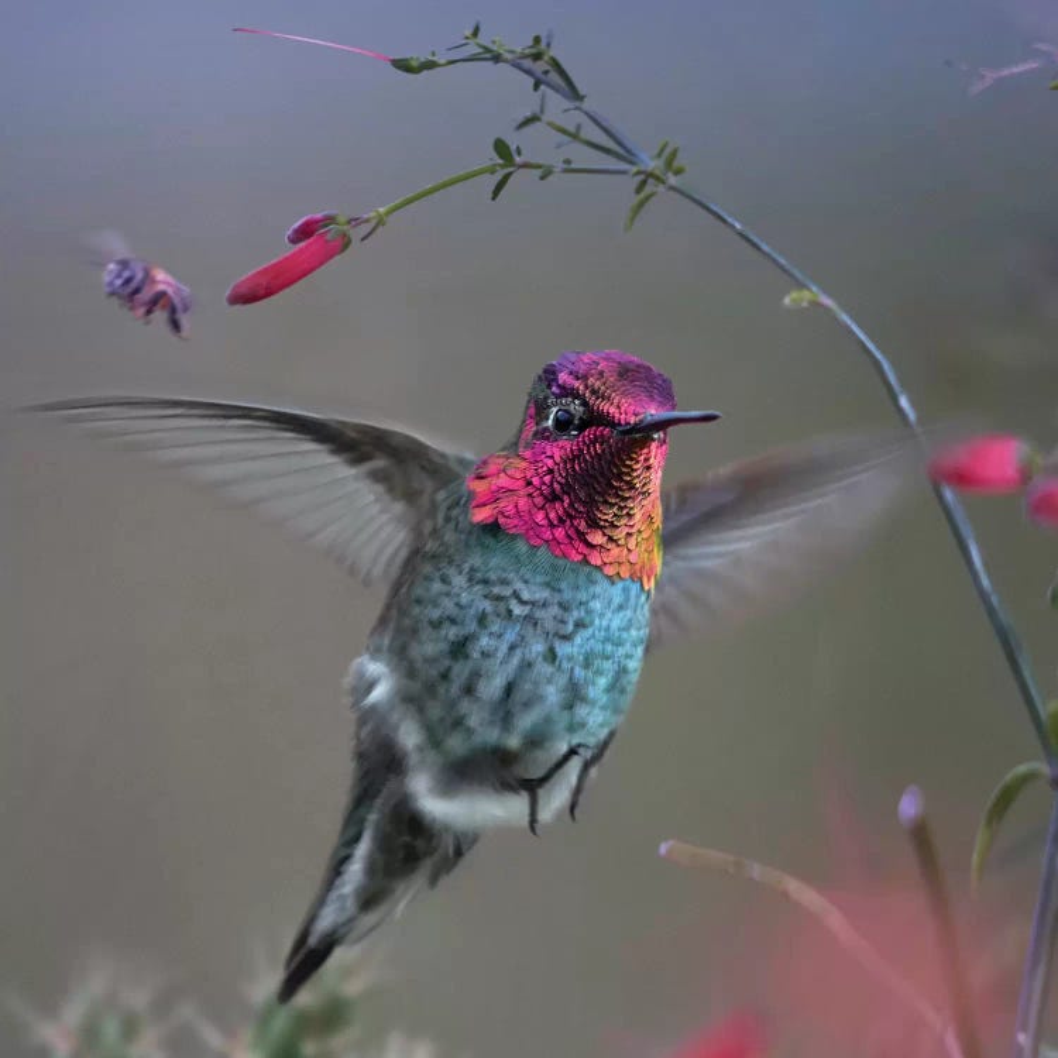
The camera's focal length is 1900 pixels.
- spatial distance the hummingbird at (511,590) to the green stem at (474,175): 0.052 m
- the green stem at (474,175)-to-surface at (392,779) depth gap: 0.037 m
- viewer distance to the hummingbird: 0.234 m
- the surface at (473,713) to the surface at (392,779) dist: 0.018 m
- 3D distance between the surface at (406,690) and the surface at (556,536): 0.031 m
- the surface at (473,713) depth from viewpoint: 0.239 m
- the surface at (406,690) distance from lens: 0.243 m
